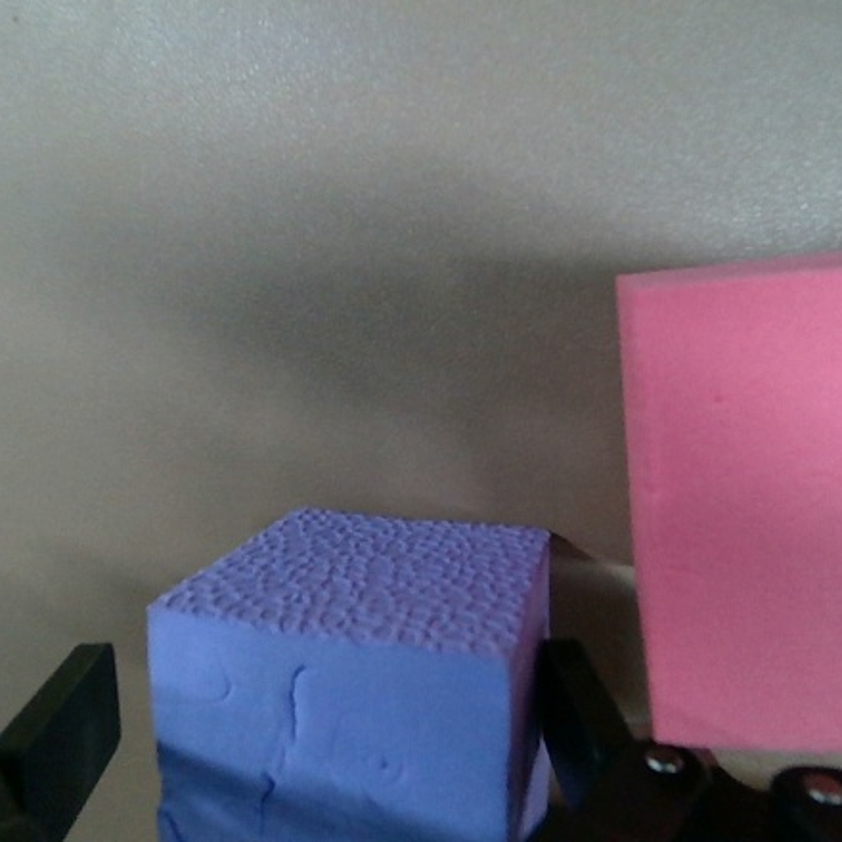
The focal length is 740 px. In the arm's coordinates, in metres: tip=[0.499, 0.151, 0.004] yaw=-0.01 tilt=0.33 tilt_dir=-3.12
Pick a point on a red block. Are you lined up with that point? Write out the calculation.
Red block: at (806, 498)
Spot straight below the gripper: (330, 655)
Error right in the image ≈ 0.081 m
Error up in the image ≈ 0.055 m
Image right, in the arm's axes = (cos(yaw), sin(yaw)) = (cos(-0.01), sin(-0.01)) = (1.000, -0.010)
Image up, in the arm's axes = (-sin(yaw), cos(yaw)) = (0.010, 1.000)
Move = error right × image right + error up × image up = 0.081 × (1.000, -0.010) + 0.055 × (0.010, 1.000) = (0.082, 0.054) m
Target = tip + move = (0.499, 0.151) + (0.082, 0.054) = (0.581, 0.205) m
Distance to move = √(0.082² + 0.054²) = 0.098 m
Lined up (within 0.02 m)? 0.098 ≥ 0.02, so no
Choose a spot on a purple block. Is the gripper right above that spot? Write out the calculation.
Purple block: at (356, 680)
Spot straight below the gripper: (330, 655)
Error right in the image ≈ 0.025 m
Error up in the image ≈ 0.023 m (as if seen from straight overhead; perspective puts the point's pixel below the landing spot)
Image right, in the arm's axes = (cos(yaw), sin(yaw)) = (cos(-0.01), sin(-0.01)) = (1.000, -0.010)
Image up, in the arm's axes = (-sin(yaw), cos(yaw)) = (0.010, 1.000)
Move = error right × image right + error up × image up = 0.025 × (1.000, -0.010) + 0.023 × (0.010, 1.000) = (0.025, 0.023) m
Target = tip + move = (0.499, 0.151) + (0.025, 0.023) = (0.524, 0.174) m
Distance to move = √(0.025² + 0.023²) = 0.034 m
Lined up (within 0.02 m)? 0.034 ≥ 0.02, so no
